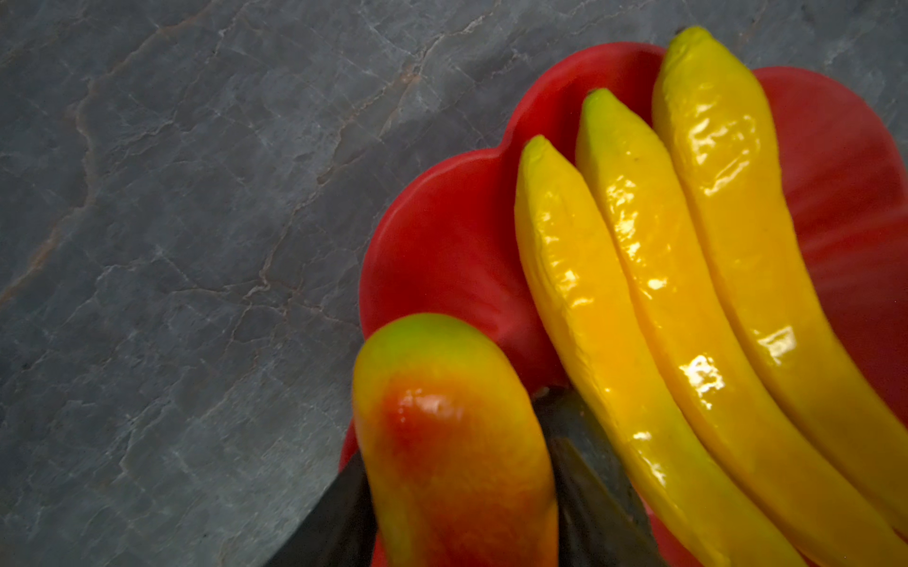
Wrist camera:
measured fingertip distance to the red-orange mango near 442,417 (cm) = 3.5
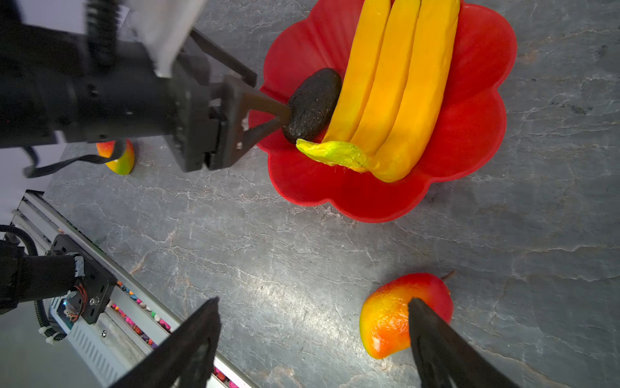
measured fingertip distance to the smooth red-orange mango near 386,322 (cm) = 11.3
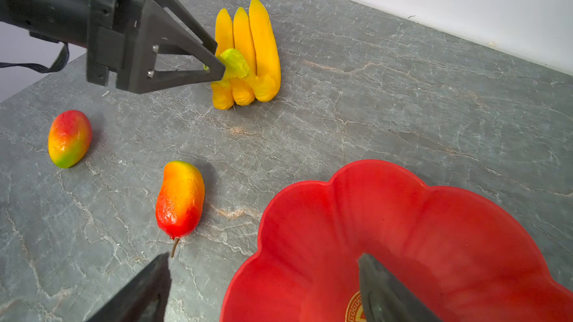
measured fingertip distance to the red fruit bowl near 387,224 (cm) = 17.9
